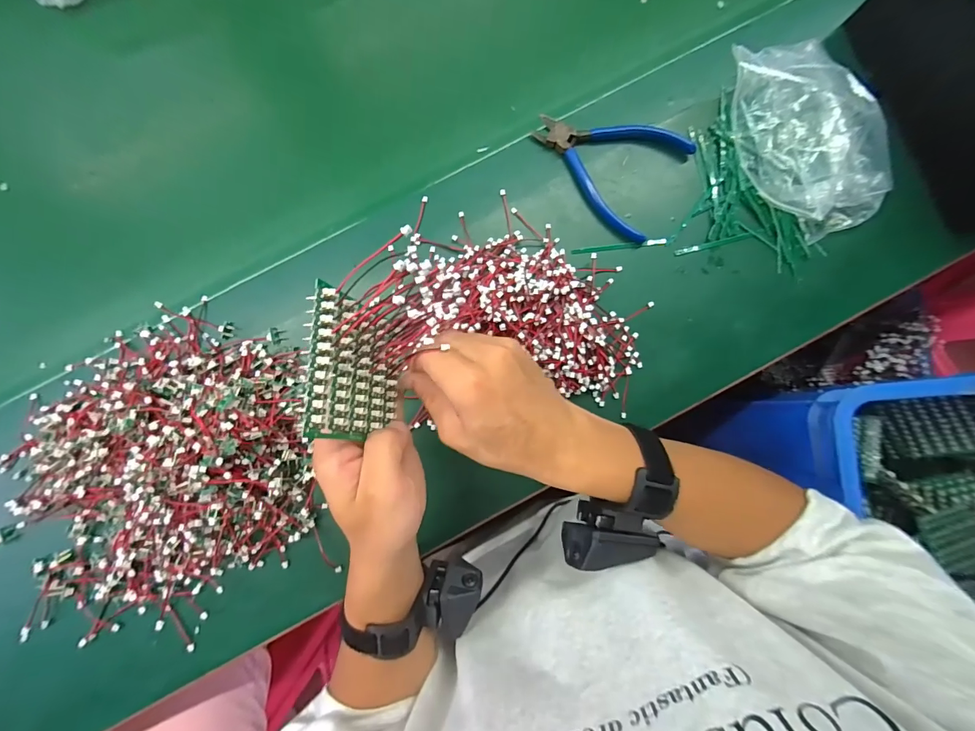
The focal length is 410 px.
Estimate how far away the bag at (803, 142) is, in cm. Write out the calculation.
Edges: (812, 40), (812, 244)
Actual span across the line of sight ~ 18.2 cm
Apparent span = 244 - 40 = 204 px
Depth = focal length * actual span / apparent span = 410 * 18.2 / 204 = 36.6 cm
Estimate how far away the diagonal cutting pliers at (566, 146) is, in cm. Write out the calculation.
Edges: (531, 135), (695, 151)
Actual span across the line of sight ~ 15.3 cm
Apparent span = sqrt((695 - 531)**2 + (151 - 135)**2) = 165 px
Depth = focal length * actual span / apparent span = 410 * 15.3 / 165 = 38.0 cm
